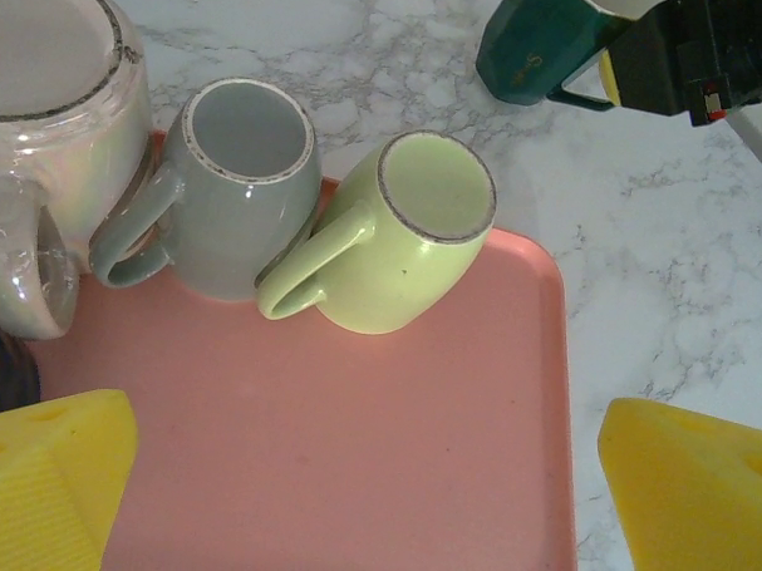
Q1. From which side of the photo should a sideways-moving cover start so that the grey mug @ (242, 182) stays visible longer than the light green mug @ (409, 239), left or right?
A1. Right.

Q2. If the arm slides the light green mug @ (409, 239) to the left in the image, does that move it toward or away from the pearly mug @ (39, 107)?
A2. Toward.

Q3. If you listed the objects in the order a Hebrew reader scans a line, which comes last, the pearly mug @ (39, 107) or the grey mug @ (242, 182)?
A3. The pearly mug.

